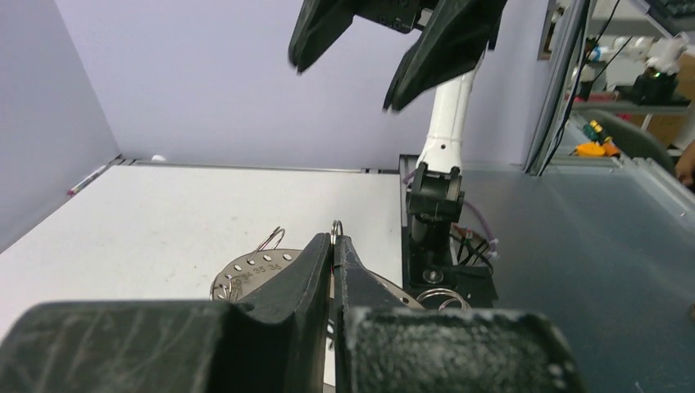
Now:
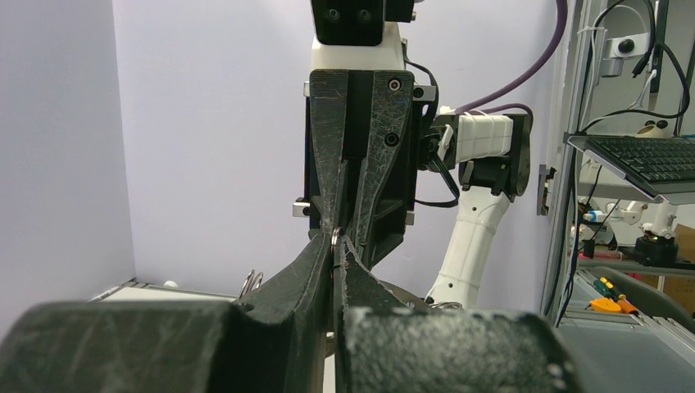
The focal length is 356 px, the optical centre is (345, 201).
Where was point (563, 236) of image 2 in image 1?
[563, 79]
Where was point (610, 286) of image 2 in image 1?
[599, 130]
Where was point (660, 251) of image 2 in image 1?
[657, 89]
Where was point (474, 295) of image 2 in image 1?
[462, 151]
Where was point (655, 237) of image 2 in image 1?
[657, 73]
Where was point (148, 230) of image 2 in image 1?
[120, 104]
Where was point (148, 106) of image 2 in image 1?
out of view
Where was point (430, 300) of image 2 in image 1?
[424, 164]
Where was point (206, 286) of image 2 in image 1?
[195, 158]
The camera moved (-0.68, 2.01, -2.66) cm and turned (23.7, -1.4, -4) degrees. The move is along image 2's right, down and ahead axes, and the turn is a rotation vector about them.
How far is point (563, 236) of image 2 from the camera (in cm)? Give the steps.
Match in image 1: (563, 79)
Lens distortion: small
With the camera's turn undone = (563, 79) rotated by (-23.7, 1.4, 4) degrees = (568, 245)
Disparity in y = 245 - 236 = 9 px, too small to triangulate
Estimated depth ≈ 72.6 cm
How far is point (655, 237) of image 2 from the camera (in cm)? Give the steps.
Match in image 1: (657, 73)
Lens distortion: small
With the camera's turn undone = (657, 73) rotated by (-23.7, 1.4, 4) degrees = (661, 246)
Disparity in y = 246 - 237 = 9 px, too small to triangulate
Estimated depth ≈ 117.9 cm
